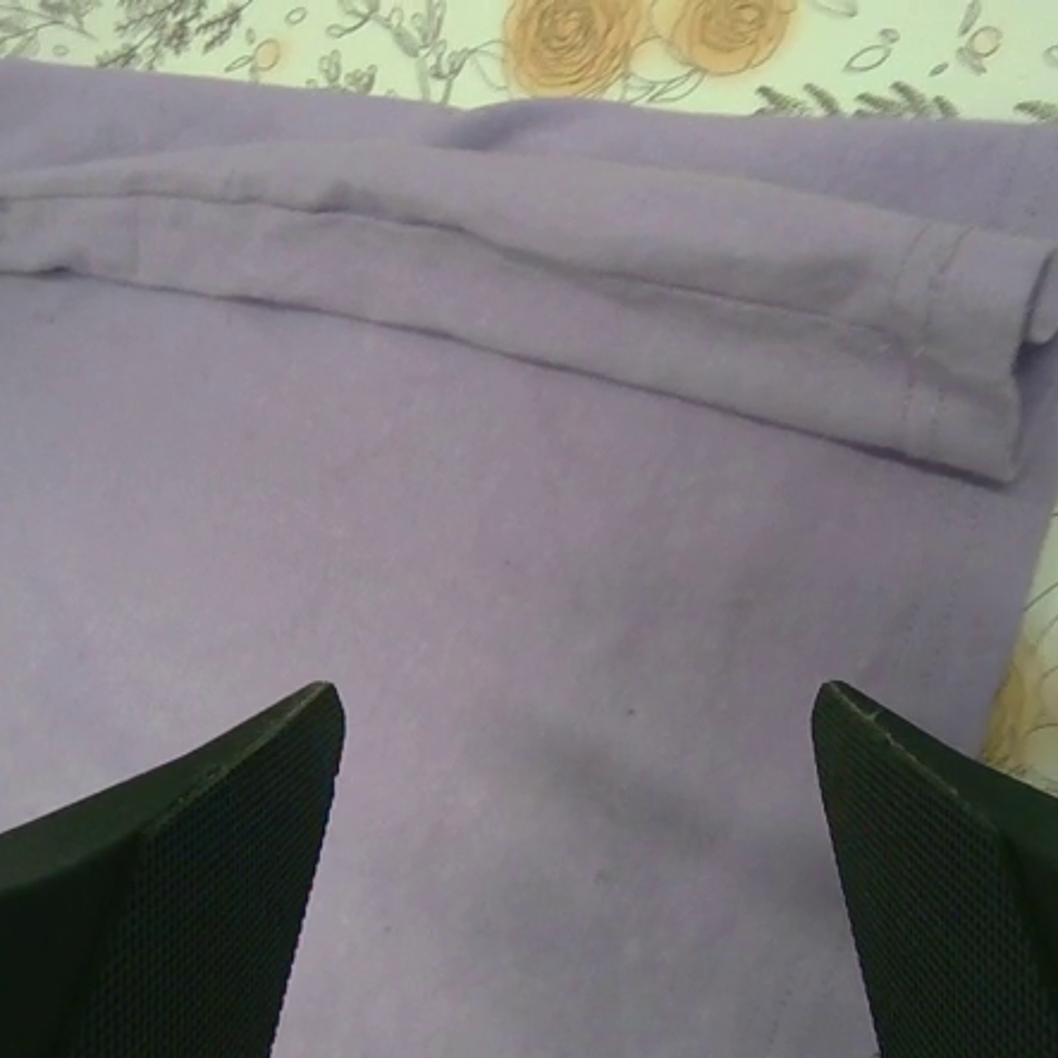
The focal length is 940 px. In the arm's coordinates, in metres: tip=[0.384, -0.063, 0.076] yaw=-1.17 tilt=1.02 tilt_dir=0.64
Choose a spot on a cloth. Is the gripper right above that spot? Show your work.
Cloth: at (574, 431)
Spot straight below the gripper: (680, 698)
Offset right in the image ≈ -0.026 m
Offset up in the image ≈ 0.062 m
Image right, in the arm's axes = (cos(yaw), sin(yaw)) = (cos(-1.17), sin(-1.17)) = (0.390, -0.921)
Image up, in the arm's axes = (-sin(yaw), cos(yaw)) = (0.921, 0.390)
Move = offset right × image right + offset up × image up = -0.026 × (0.390, -0.921) + 0.062 × (0.921, 0.390) = (0.047, 0.048) m
Target = tip + move = (0.384, -0.063) + (0.047, 0.048) = (0.431, -0.015) m
Distance to move = √(0.047² + 0.048²) = 0.067 m
Lined up (within 0.02 m)? 0.067 ≥ 0.02, so no
